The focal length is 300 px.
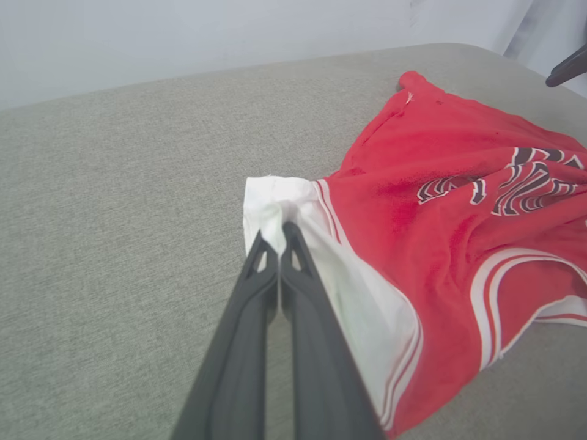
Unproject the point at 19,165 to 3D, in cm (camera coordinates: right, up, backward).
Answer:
(-24.1, 4.8, -25.3)

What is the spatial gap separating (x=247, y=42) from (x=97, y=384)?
61.8 cm

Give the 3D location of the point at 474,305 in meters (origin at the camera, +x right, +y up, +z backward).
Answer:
(0.114, -0.054, -0.189)

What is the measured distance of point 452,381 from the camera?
170 millimetres

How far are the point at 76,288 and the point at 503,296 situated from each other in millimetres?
277

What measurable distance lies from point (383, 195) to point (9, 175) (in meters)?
0.315

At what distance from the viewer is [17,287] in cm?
18.5

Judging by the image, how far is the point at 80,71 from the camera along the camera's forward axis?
489 mm

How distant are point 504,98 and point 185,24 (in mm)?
526

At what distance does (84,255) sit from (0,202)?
0.322 feet

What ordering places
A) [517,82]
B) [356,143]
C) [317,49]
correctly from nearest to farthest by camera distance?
1. [356,143]
2. [517,82]
3. [317,49]

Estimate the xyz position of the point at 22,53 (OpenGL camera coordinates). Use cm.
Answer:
(-42.0, 25.8, -43.4)

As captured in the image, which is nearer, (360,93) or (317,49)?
(360,93)

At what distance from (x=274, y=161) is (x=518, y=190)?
20.6cm

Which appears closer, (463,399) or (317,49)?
(463,399)

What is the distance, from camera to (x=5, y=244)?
7.97 inches

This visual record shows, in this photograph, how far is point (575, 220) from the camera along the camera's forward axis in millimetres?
247

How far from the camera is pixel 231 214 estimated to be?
0.233 m

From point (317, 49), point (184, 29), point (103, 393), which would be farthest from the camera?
point (317, 49)

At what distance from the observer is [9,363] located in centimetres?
15.9

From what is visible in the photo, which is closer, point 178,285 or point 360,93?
point 178,285

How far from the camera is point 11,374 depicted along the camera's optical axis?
0.157m

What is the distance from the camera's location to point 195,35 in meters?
0.531
